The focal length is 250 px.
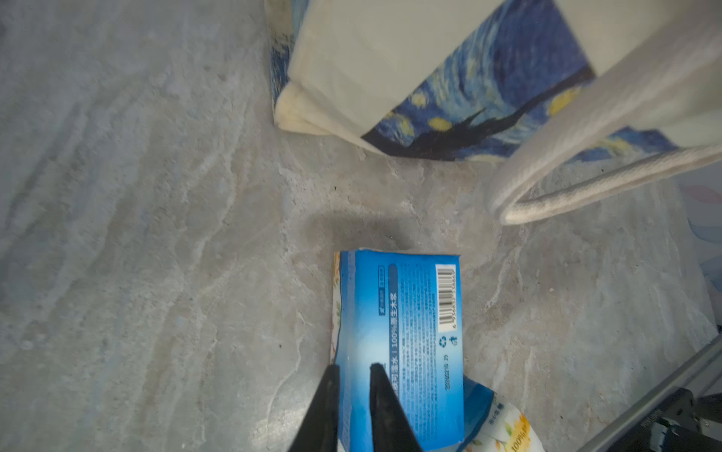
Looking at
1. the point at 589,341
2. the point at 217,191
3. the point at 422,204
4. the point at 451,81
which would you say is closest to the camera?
the point at 451,81

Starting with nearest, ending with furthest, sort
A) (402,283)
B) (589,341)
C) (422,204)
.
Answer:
(402,283)
(422,204)
(589,341)

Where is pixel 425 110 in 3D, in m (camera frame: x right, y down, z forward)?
(0.043, -0.068, 0.155)

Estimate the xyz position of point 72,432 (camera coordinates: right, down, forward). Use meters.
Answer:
(-0.190, 0.127, 0.168)

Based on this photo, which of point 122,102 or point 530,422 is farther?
point 530,422

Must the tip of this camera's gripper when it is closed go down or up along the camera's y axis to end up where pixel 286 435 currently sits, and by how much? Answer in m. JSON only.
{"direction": "down", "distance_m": 0.107}

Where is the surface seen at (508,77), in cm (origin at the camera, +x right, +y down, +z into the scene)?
(7.1, -6.6, 11.7)

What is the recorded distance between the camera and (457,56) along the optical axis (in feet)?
0.389

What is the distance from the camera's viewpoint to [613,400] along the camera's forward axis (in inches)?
13.04

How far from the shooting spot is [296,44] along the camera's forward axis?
0.150 m

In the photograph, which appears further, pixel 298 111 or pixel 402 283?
pixel 298 111

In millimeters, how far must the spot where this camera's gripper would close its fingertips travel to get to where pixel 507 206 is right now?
111

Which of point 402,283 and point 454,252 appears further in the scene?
point 454,252

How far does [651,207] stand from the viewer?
0.404m

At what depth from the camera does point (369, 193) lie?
0.829 feet

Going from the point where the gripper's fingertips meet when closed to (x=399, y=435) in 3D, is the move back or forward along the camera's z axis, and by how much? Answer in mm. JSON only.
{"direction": "back", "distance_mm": 33}

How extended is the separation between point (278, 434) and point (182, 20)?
33.7 centimetres

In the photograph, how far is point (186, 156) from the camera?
20.7cm

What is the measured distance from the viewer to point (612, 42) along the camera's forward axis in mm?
89

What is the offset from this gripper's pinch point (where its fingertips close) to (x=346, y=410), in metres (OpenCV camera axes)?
(-0.006, 0.064, 0.076)

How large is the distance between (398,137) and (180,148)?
175 mm

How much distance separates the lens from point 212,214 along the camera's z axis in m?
0.208

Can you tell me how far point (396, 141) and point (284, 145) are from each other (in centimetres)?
10.5

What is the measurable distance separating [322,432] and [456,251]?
246mm

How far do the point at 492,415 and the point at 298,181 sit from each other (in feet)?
0.824

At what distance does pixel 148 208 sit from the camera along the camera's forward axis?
0.195 metres

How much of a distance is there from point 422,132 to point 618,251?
1.305 ft
